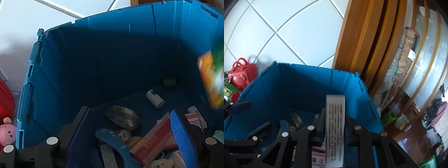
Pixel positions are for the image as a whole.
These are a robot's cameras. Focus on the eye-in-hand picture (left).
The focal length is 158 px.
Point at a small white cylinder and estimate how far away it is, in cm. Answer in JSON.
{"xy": [154, 98], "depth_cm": 48.2}
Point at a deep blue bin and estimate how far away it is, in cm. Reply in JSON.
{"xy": [104, 55], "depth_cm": 41.4}
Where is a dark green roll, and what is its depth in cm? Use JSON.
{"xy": [169, 81], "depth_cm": 51.5}
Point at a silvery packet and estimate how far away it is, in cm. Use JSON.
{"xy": [122, 116], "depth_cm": 41.3}
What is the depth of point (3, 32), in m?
0.421
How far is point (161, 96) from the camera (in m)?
0.511
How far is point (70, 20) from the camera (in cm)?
55.8
